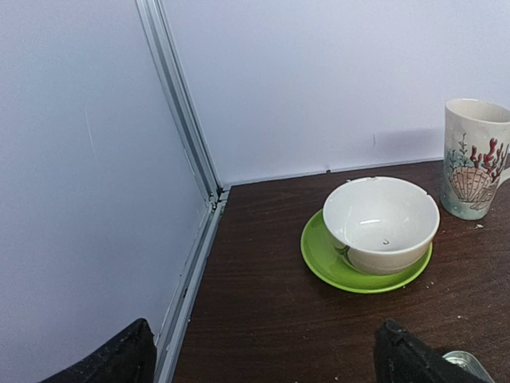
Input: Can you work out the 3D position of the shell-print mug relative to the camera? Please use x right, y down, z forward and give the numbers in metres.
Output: (0.226, -0.077, 0.211)
